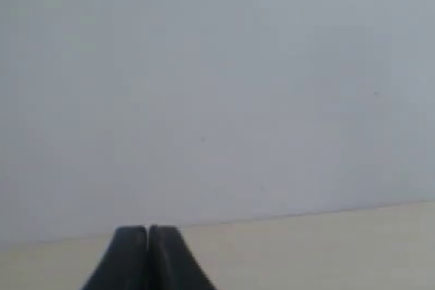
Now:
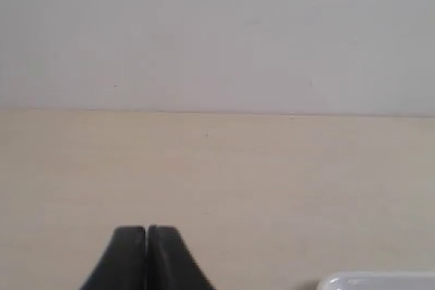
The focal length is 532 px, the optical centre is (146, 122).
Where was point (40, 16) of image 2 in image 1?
[2, 163]
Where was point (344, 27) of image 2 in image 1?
[288, 139]
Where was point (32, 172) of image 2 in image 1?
out of view
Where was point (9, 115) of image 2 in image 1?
out of view
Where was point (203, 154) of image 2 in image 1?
hidden
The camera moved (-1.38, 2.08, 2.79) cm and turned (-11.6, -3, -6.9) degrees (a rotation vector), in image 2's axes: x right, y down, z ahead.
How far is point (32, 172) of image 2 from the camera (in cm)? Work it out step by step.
Same point in image 1: out of view, so can't triangulate
Estimated depth ≈ 54.7 cm
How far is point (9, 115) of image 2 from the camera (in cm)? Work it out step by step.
Same point in image 1: out of view, so can't triangulate
Estimated depth ≈ 66.8 cm
